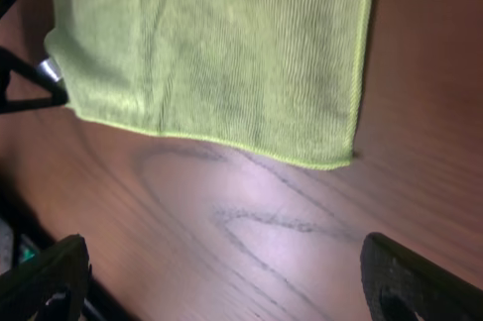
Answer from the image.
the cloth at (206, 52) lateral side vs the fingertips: Left
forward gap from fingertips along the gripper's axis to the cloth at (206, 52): 7 in
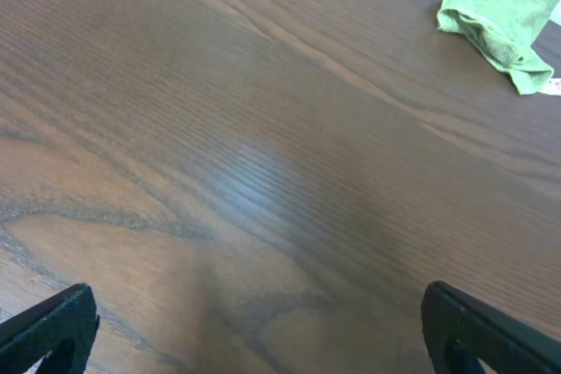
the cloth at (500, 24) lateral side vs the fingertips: Right
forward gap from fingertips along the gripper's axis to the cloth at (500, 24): 13 in
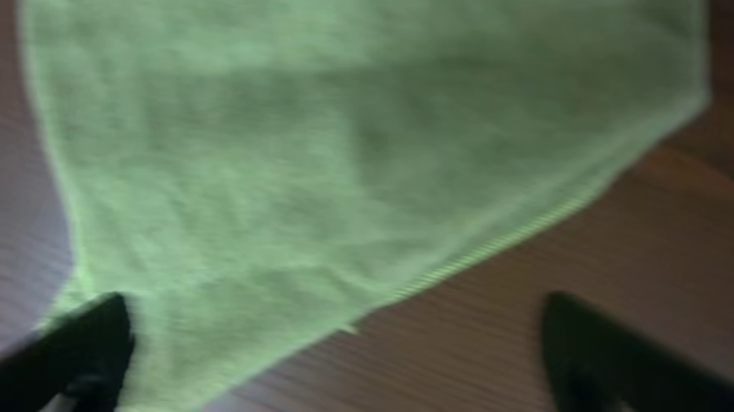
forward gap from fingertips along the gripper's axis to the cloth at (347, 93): 5 in
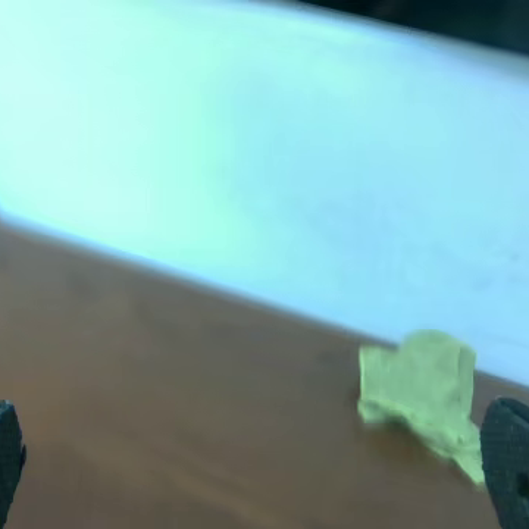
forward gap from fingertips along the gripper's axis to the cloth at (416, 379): 13 in
